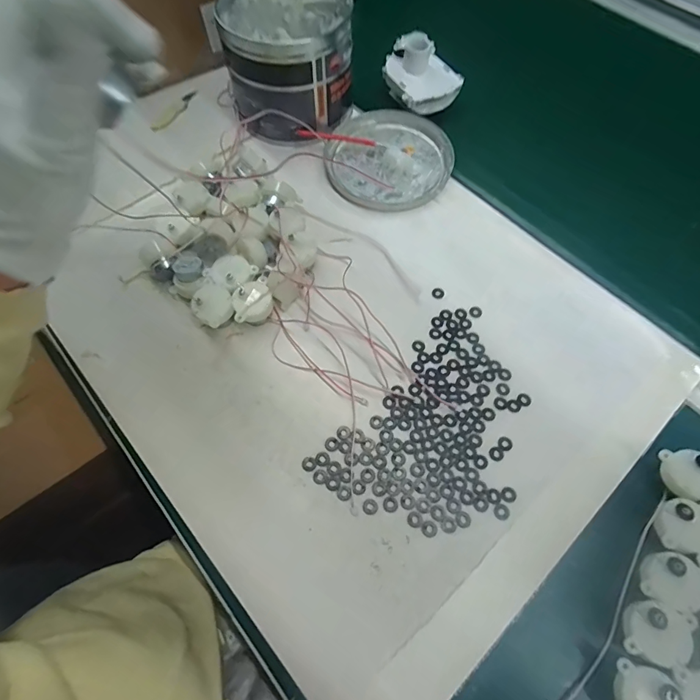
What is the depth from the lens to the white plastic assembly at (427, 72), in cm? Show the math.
Edges: (395, 41), (450, 105)
Actual size across the line of sight: about 9.3 cm
Size in the image = sqrt((450 - 395)^2 + (105 - 41)^2) = 84 px
Focal length: about 420 px
Distance = focal length * actual size / size in the image = 420 * 9.3 / 84 = 46.5 cm
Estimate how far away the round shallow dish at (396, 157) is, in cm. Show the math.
Edges: (323, 160), (454, 160)
Actual size across the line of sight: about 13.7 cm
Size in the image = 454 - 323 = 131 px
Distance = focal length * actual size / size in the image = 420 * 13.7 / 131 = 43.9 cm
